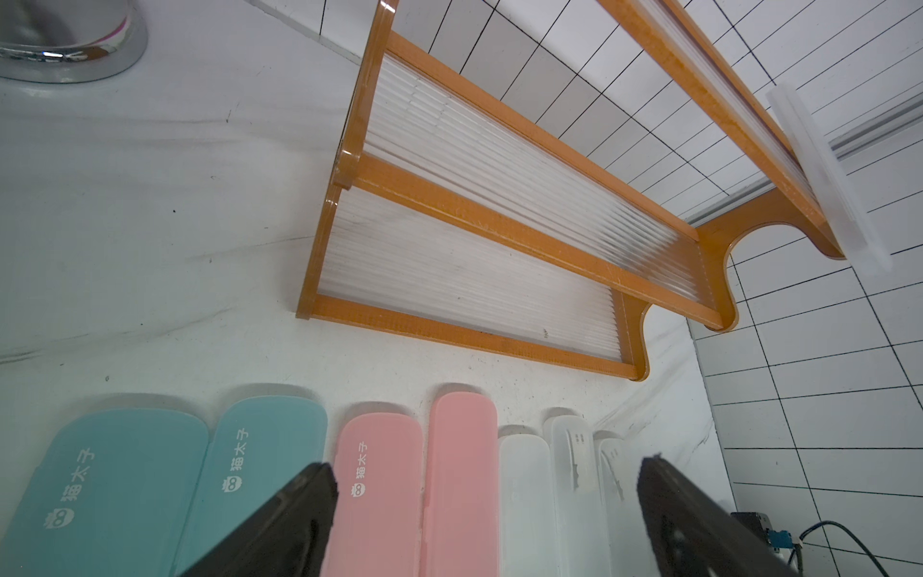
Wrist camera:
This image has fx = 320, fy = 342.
fingertips to the teal case at [104, 506], forward component along the tool axis only, in mm? A rough figure will do. -> 54 millimeters
sideways move needed to align with the teal case at [104, 506], in mm? A rough figure will do. -> 219 millimeters to the left
Camera frame question: should the TCP go up or down to point at the teal case at [104, 506]? -> down
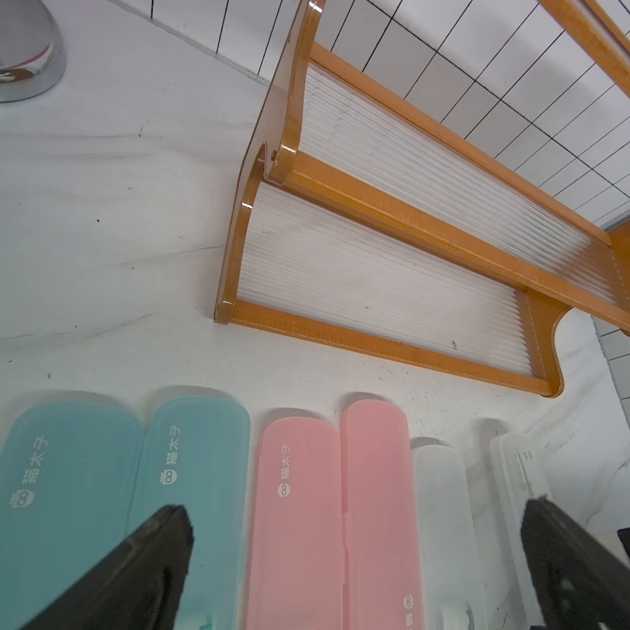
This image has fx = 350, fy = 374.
fingertips to the teal case at [193, 460], forward component along the tool axis only, in mm? A rough figure will do. -> 123 millimeters
sideways move needed to align with the teal case at [193, 460], in mm? A rough figure will do. -> 109 millimeters to the left
